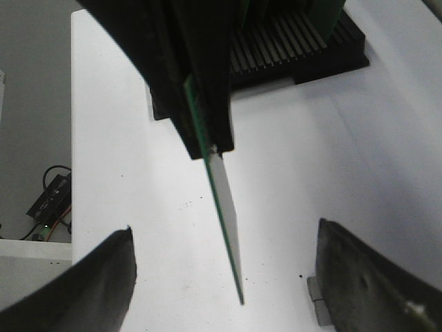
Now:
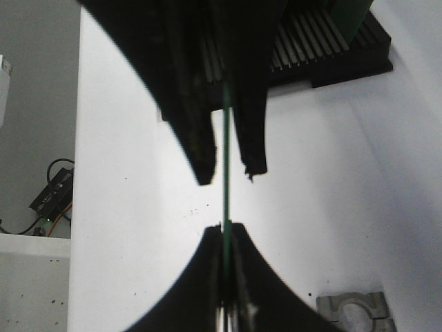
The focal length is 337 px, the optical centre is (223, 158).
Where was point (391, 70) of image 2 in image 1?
[368, 65]
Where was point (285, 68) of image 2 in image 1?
[268, 67]
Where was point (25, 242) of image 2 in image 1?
[25, 246]
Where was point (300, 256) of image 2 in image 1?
[288, 240]
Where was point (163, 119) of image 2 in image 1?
[155, 118]
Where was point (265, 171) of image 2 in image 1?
moved
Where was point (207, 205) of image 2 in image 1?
[201, 197]
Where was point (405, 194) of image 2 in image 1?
[384, 178]
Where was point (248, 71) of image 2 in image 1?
moved
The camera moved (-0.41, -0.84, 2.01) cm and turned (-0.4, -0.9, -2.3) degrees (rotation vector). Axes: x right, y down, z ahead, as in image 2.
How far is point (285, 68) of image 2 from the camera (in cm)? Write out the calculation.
Same point in image 1: (268, 67)
Lens distortion: small
Without the rotation = (268, 67) rotated by (0.4, 0.9, 2.3) degrees = (277, 66)
Shift in x = 277 - 285 = -8 px, too small to triangulate
Estimated depth ≈ 36.7 cm
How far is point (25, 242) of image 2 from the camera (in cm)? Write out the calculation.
Same point in image 1: (25, 246)
Lens distortion: small
Without the rotation = (25, 246) rotated by (0.4, 0.9, 2.3) degrees = (29, 235)
Shift in y = 235 - 242 = -7 px, too small to triangulate
Estimated depth ≈ 72.5 cm
